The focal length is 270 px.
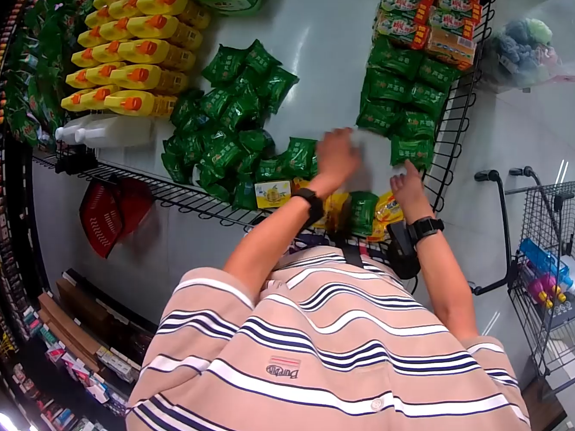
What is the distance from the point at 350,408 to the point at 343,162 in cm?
43.2

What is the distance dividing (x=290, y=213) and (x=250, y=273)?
0.406 feet

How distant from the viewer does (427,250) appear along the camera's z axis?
1.390 ft

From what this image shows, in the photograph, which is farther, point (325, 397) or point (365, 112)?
point (365, 112)

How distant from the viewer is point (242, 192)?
0.702m

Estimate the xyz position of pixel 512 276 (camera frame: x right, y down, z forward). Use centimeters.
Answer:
(101.8, 28.3, 86.5)

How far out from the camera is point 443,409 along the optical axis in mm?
148

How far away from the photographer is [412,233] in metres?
0.449

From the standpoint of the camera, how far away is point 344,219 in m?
0.676

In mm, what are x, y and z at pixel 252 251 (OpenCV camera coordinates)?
(-52, 52, 386)

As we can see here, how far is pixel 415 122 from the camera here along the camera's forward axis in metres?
0.538

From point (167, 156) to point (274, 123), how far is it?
0.326 metres

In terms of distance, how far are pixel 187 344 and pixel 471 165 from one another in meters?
1.481

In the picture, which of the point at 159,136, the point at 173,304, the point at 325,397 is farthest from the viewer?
the point at 159,136

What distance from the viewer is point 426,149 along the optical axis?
21.73 inches

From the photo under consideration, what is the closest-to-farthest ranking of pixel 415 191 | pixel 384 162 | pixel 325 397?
1. pixel 325 397
2. pixel 415 191
3. pixel 384 162

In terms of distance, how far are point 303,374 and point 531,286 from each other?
1.114 meters

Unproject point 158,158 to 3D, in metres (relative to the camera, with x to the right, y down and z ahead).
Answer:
(-0.407, -0.175, 0.737)

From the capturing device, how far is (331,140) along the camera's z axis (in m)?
0.525

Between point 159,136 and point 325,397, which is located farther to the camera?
point 159,136

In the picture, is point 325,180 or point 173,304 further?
point 325,180

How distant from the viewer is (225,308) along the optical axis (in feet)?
0.871

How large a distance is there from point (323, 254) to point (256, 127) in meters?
0.383
